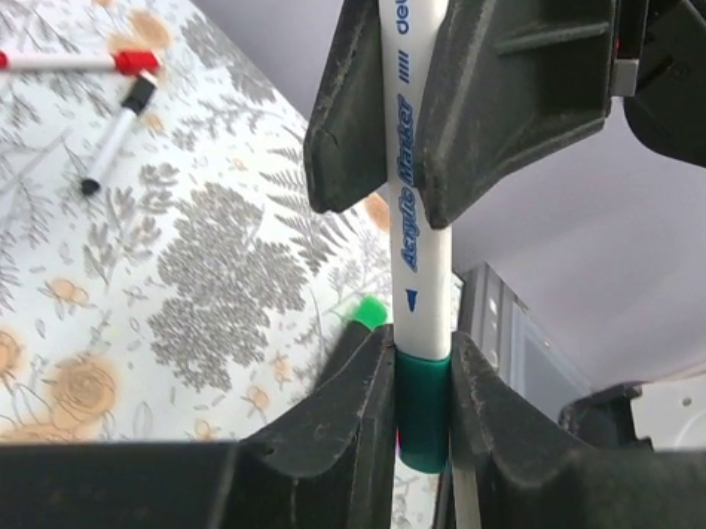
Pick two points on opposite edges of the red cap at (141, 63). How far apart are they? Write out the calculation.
Real span ≈ 2.7 cm
Opposite edges: (115, 63), (158, 63)
Span in pixels = 158 - 115 = 43 px
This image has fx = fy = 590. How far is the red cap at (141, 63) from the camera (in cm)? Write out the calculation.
Depth = focal length * real span / span in pixels = 590 * 2.7 / 43 = 37.0 cm
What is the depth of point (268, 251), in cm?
39.9
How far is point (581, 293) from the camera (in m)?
0.69
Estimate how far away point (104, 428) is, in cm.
26.1
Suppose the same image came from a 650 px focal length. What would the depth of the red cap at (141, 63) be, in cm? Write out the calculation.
Depth = focal length * real span / span in pixels = 650 * 2.7 / 43 = 40.8 cm
